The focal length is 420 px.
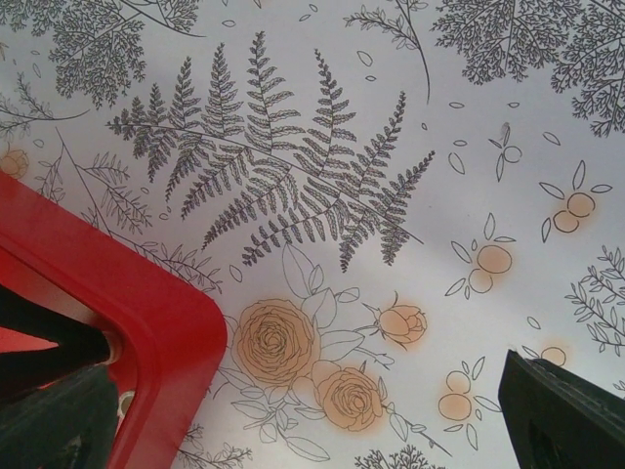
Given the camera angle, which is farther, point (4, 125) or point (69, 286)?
point (4, 125)

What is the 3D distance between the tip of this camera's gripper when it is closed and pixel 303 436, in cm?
10.5

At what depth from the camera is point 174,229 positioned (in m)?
0.201

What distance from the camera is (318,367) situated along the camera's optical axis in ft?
0.602

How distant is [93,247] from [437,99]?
16.0 centimetres

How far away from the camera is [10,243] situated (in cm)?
14.7

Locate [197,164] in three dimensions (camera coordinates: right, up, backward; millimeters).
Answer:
(-55, 33, -199)

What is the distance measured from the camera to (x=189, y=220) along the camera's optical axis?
0.654 feet

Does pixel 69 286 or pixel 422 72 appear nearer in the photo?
pixel 69 286

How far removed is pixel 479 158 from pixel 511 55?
42 millimetres

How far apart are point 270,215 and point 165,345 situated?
0.072 m

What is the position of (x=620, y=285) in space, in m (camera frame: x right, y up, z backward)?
(0.115, -0.019, -0.156)

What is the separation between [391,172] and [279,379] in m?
0.104

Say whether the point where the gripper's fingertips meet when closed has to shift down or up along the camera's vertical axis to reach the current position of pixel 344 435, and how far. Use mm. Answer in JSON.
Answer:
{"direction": "down", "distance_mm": 52}

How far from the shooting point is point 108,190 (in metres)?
0.211

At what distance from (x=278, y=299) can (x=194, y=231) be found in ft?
0.171

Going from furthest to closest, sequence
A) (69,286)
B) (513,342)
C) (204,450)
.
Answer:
(204,450) > (513,342) > (69,286)

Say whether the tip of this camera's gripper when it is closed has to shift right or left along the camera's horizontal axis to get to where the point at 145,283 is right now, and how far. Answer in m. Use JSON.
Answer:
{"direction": "left", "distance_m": 0.071}

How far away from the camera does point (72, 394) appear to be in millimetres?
80

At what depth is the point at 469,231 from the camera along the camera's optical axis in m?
0.169

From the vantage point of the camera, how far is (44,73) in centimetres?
22.1

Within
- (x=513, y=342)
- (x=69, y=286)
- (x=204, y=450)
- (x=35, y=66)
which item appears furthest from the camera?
(x=35, y=66)

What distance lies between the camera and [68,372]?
0.163 m

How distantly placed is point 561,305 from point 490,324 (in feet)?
0.088

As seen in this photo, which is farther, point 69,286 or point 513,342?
point 513,342

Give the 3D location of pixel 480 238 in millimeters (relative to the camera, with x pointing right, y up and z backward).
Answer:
(67, -2, -168)

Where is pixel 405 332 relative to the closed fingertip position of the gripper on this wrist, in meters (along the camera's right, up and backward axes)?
(0.038, -0.006, -0.080)
